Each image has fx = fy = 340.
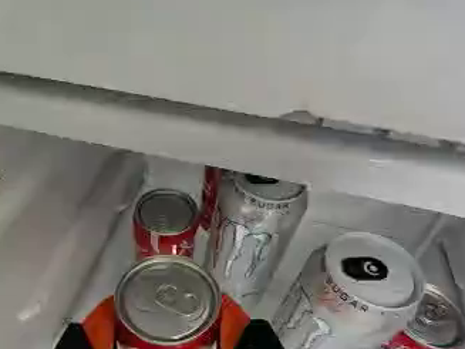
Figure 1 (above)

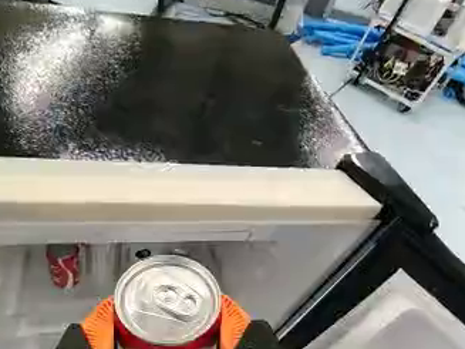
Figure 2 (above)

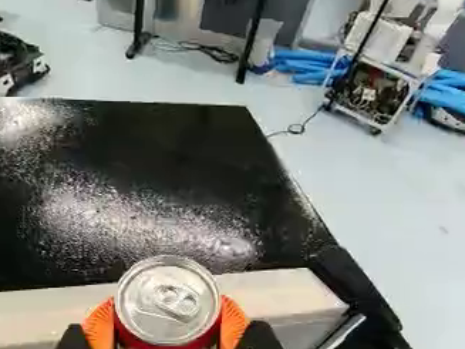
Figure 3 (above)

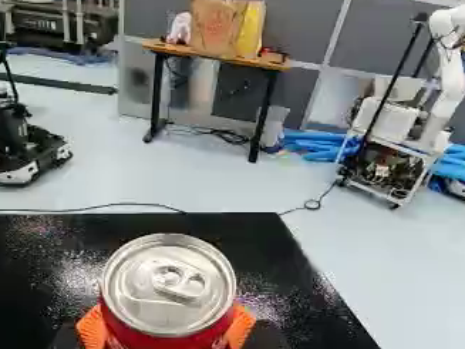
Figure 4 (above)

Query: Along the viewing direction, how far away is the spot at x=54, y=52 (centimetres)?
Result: 537.8 cm
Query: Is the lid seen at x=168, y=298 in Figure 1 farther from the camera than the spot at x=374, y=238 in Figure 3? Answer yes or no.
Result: no
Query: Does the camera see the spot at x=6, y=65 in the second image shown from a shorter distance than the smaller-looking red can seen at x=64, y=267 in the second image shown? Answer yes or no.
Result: yes
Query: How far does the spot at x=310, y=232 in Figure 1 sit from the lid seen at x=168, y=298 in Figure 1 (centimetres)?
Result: 31.4 cm
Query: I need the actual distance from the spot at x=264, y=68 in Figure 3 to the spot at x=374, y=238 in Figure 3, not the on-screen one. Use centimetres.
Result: 189.9 cm
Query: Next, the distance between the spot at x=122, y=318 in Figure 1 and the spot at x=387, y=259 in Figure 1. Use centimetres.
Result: 15.9 cm
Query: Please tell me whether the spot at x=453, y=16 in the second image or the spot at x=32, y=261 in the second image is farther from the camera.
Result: the spot at x=453, y=16 in the second image
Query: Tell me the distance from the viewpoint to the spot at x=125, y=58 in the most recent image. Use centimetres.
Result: 335.5 cm
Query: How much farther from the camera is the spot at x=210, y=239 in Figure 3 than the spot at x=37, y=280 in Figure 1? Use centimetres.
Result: 14.0 cm
